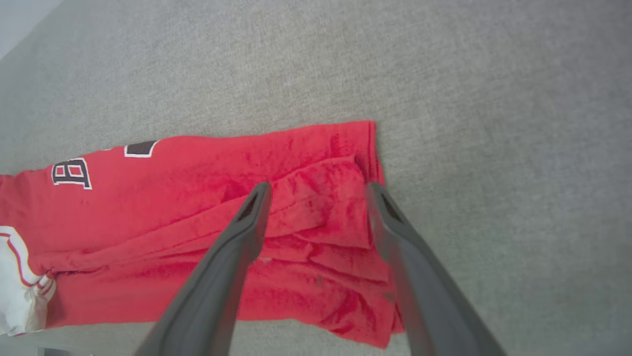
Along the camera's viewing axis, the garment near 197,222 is 161 millimetres out.
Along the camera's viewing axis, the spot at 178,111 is 183 millimetres out.
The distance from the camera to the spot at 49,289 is 213 millimetres.
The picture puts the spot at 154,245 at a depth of 171 millimetres.
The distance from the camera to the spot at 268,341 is 160 millimetres.
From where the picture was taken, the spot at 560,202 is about 112 millimetres away.
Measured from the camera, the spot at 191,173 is 168 millimetres away.
